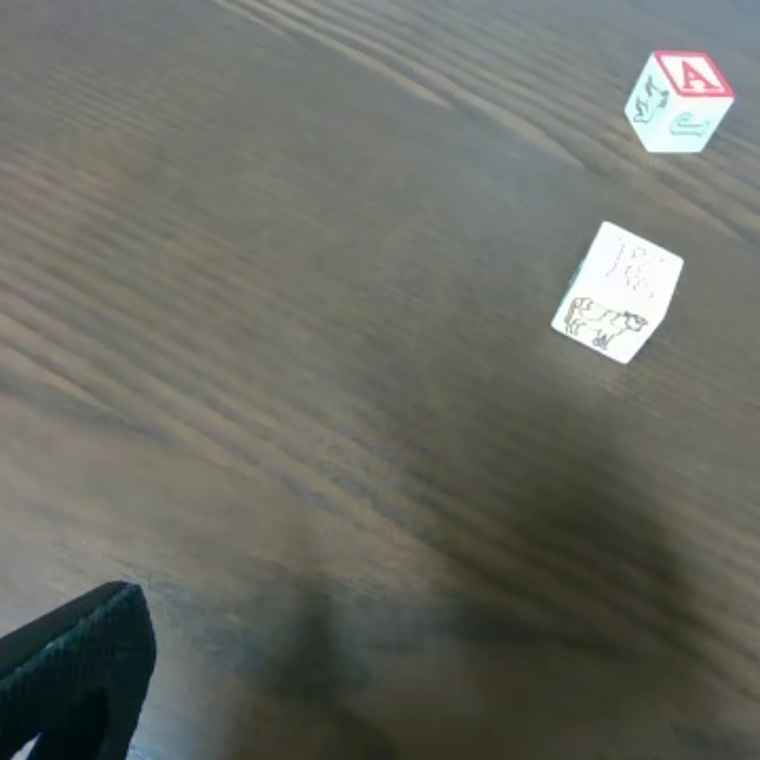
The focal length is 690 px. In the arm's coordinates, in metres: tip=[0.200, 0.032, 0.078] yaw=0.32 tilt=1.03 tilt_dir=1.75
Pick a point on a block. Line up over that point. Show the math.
Block: pixel (680, 98)
Where the gripper would land: (373, 702)
Error right in the image ≈ 0.106 m
Error up in the image ≈ 0.226 m
Image right, in the arm's axes = (cos(yaw), sin(yaw)) = (cos(0.32), sin(0.32)) = (0.949, 0.315)
Image up, in the arm's axes = (-sin(yaw), cos(yaw)) = (-0.315, 0.949)
Move = error right · image right + error up · image up = 0.106 · (0.949, 0.315) + 0.226 · (-0.315, 0.949) = (0.029, 0.248) m
Goal = tip + move = (0.200, 0.032) + (0.029, 0.248) = (0.229, 0.280) m
Distance to move = √(0.029² + 0.248²) = 0.250 m
Lined up before the move (within 0.02 m)? 0.250 ≥ 0.02, so no
